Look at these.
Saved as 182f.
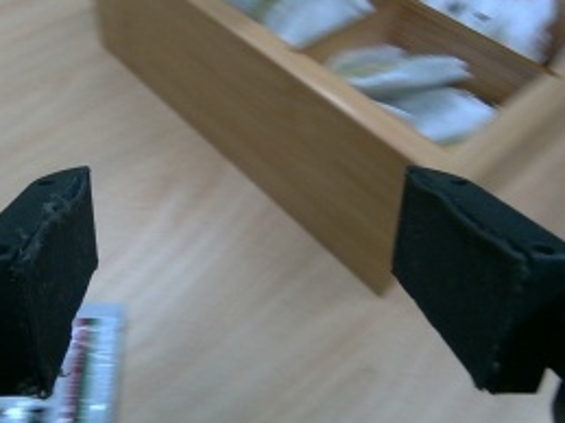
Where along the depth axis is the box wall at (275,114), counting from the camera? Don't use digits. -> One hundred ninety-eight millimetres
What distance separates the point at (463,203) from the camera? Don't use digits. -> Eighty millimetres
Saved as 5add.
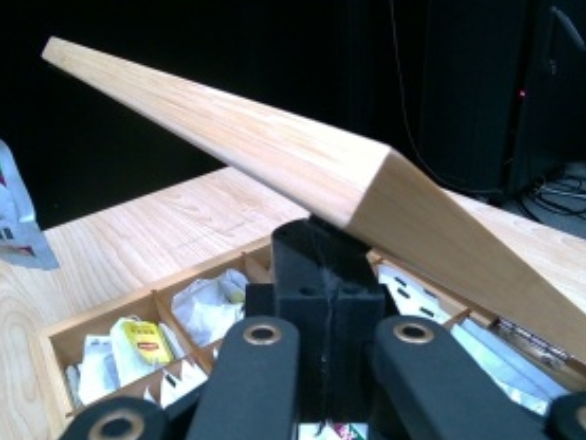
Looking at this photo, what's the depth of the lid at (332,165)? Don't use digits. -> Seventy millimetres
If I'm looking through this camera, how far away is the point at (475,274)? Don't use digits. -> Eighty-eight millimetres
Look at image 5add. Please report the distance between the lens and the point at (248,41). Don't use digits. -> One thousand ninety-six millimetres
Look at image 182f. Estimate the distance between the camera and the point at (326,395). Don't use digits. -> One hundred eighty-three millimetres
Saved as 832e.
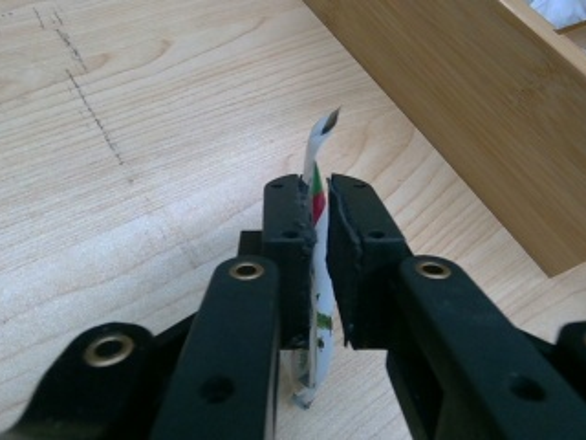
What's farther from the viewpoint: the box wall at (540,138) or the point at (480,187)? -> The point at (480,187)
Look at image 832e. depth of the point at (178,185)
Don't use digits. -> One hundred seventy-one millimetres
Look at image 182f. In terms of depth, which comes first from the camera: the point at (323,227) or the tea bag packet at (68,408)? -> The tea bag packet at (68,408)
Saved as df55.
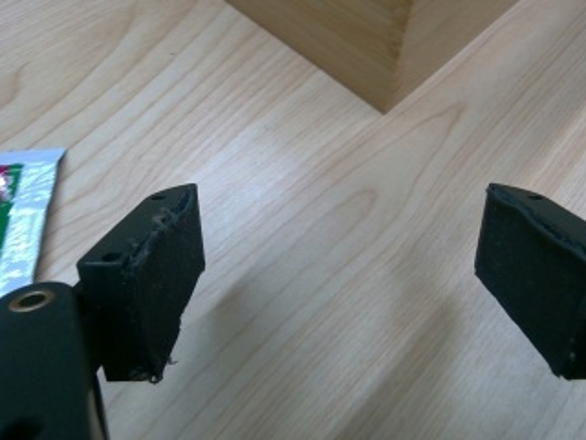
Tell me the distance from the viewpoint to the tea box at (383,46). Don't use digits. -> One hundred nineteen millimetres
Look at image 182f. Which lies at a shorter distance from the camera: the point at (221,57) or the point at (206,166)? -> The point at (221,57)
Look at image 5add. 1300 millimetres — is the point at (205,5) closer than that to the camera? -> Yes
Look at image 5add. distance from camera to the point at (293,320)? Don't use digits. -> Eighty-one millimetres
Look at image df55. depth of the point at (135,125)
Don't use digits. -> One hundred forty-one millimetres
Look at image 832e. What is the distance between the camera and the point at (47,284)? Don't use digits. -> One hundred forty millimetres
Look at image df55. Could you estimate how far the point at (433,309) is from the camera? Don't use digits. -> One hundred eleven millimetres
